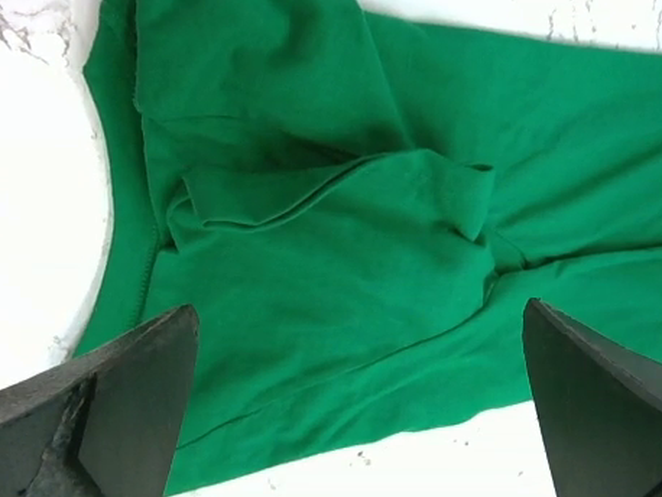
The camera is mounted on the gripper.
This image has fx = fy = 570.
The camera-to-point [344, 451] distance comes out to 31.8 centimetres.
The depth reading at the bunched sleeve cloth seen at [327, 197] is 25.2 centimetres.
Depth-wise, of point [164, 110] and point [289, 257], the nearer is point [164, 110].
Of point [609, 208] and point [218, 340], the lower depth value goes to point [218, 340].
